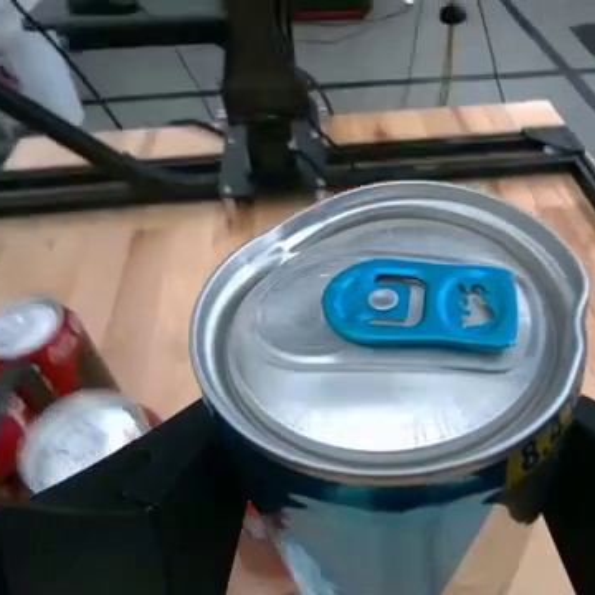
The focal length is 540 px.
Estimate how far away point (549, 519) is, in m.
0.092
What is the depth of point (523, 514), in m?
0.079
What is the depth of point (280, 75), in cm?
53.9
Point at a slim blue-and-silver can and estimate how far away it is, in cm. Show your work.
Pixel: (389, 337)
Edges: (202, 388), (577, 388)
Size in the image = 577 − 202 = 375 px
Real size ≈ 4.8 cm
Distance from the camera = focal length × real size ÷ size in the image = 540 × 4.8 ÷ 375 = 6.9 cm
